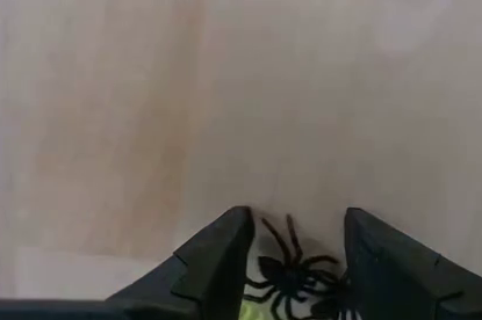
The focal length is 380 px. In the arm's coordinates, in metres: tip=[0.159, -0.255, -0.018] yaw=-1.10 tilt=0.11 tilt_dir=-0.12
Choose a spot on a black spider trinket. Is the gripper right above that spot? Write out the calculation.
Black spider trinket: at (296, 281)
Going straight down, the gripper lands at: (299, 227)
Error right in the image ≈ -0.001 m
Error up in the image ≈ -0.017 m
Image right, in the arm's axes = (cos(yaw), sin(yaw)) = (cos(-1.10), sin(-1.10)) = (0.454, -0.891)
Image up, in the arm's axes = (-sin(yaw), cos(yaw)) = (0.891, 0.454)
Move = error right × image right + error up × image up = -0.001 × (0.454, -0.891) + (-0.017) × (0.891, 0.454) = (-0.016, -0.007) m
New position = tip + move = (0.159, -0.255) + (-0.016, -0.007) = (0.143, -0.262) m
Length of the move = √((-0.016)² + (-0.007)²) = 0.017 m
Lined up (within 0.02 m)? 0.017 < 0.02, so yes
